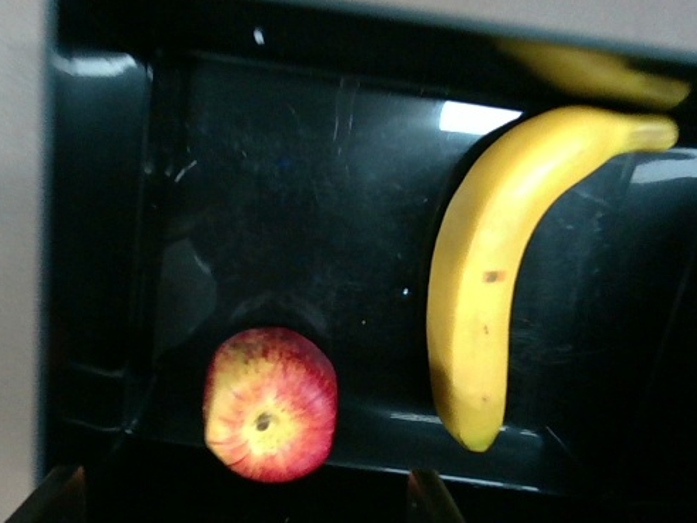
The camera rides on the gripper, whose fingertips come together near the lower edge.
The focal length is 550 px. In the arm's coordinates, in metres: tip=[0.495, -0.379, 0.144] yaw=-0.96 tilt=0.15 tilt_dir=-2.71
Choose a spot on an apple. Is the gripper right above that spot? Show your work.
Apple: at (271, 397)
Where the gripper would land: (262, 384)
Gap right in the picture ≈ 0.003 m
Gap up in the picture ≈ -0.006 m
Picture right, in the arm's axes = (cos(yaw), sin(yaw)) = (cos(-0.96), sin(-0.96)) = (0.574, -0.819)
Picture up, in the arm's axes = (-sin(yaw), cos(yaw)) = (0.819, 0.574)
Move = gap right × picture right + gap up × picture up = 0.003 × (0.574, -0.819) + (-0.006) × (0.819, 0.574) = (-0.003, -0.006) m
Target = tip + move = (0.495, -0.379) + (-0.003, -0.006) = (0.492, -0.385) m
Length of the move = √((-0.003)² + (-0.006)²) = 0.007 m
Lined up (within 0.02 m)? 0.007 < 0.02, so yes
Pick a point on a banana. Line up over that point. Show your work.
Banana: at (557, 146)
Where the gripper would land: (262, 384)
Gap right in the picture ≈ 0.134 m
Gap up in the picture ≈ 0.101 m
Picture right, in the arm's axes = (cos(yaw), sin(yaw)) = (cos(-0.96), sin(-0.96)) = (0.574, -0.819)
Picture up, in the arm's axes = (-sin(yaw), cos(yaw)) = (0.819, 0.574)
Move = gap right × picture right + gap up × picture up = 0.134 × (0.574, -0.819) + 0.101 × (0.819, 0.574) = (0.160, -0.052) m
Target = tip + move = (0.495, -0.379) + (0.160, -0.052) = (0.655, -0.431) m
Length of the move = √(0.160² + (-0.052)²) = 0.168 m
Lined up to begin with (within 0.02 m)? 0.168 ≥ 0.02, so no
